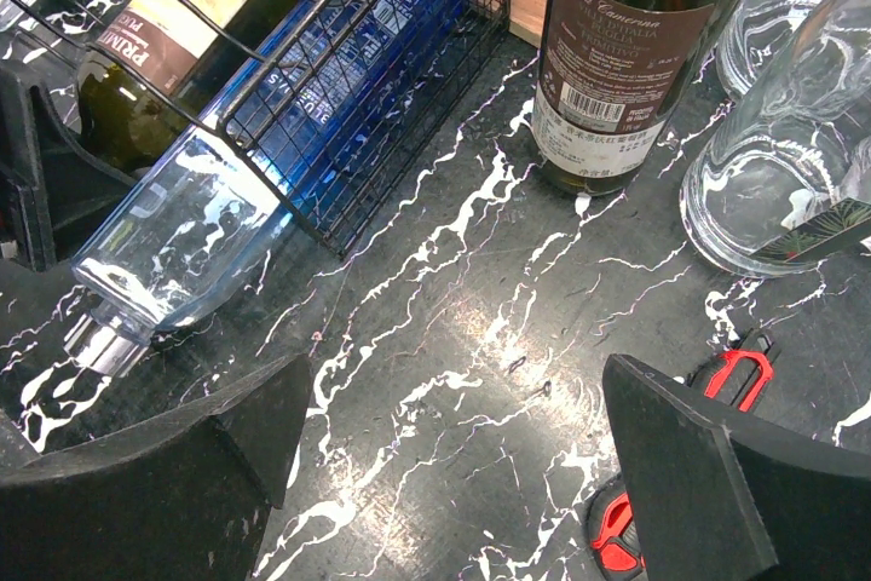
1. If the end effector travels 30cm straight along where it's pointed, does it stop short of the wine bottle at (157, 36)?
No.
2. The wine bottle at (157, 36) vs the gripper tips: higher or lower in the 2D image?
Higher.
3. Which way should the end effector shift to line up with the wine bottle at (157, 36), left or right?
Left.
